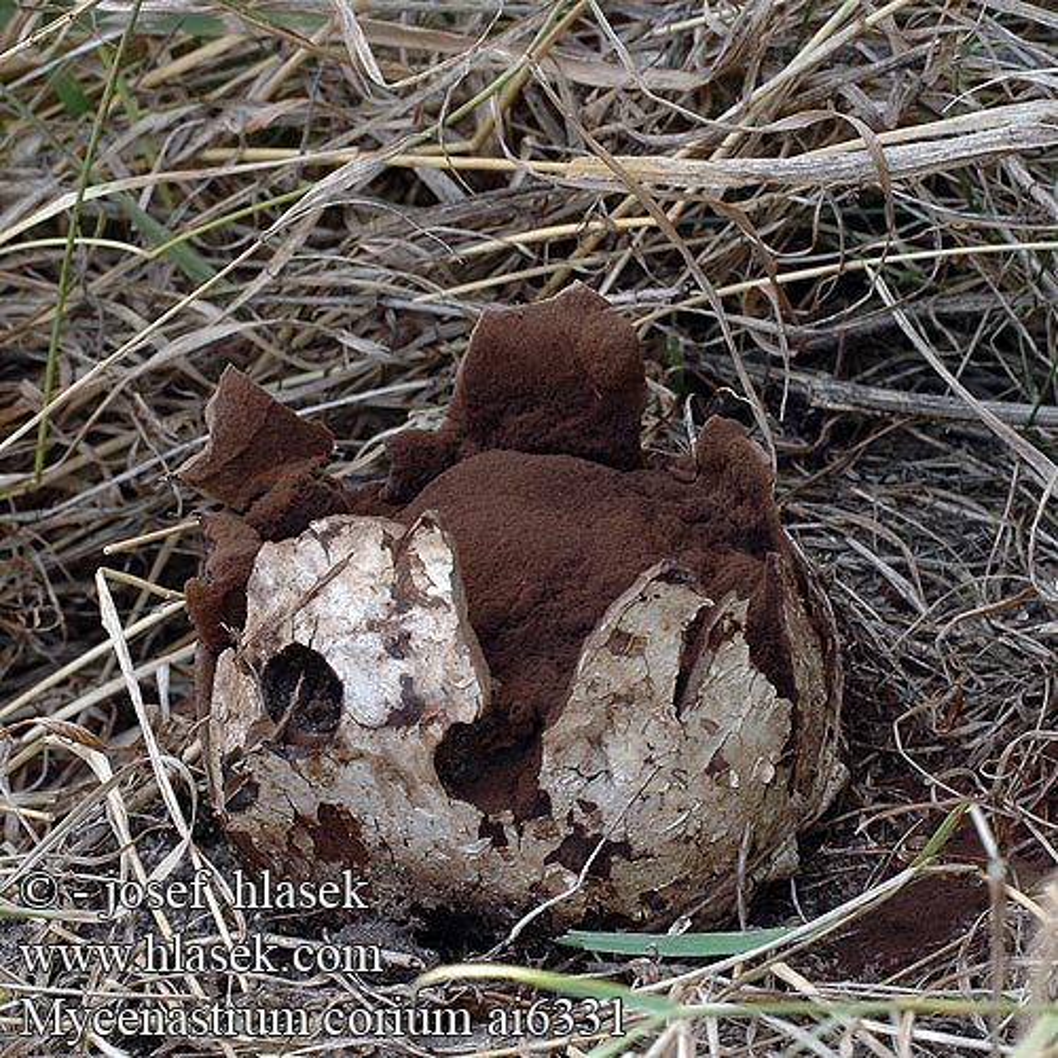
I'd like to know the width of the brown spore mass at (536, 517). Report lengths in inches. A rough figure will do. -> Around 4 inches, I'd say.
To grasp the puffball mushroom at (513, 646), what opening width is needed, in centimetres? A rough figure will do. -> Probably around 11 centimetres.
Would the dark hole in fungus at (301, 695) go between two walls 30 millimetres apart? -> yes
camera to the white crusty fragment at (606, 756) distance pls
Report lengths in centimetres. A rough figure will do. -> Around 43 centimetres.
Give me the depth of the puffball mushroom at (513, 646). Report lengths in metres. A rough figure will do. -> Looks like 0.44 metres.
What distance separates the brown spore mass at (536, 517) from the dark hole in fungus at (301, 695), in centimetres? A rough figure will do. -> Looks like 5 centimetres.
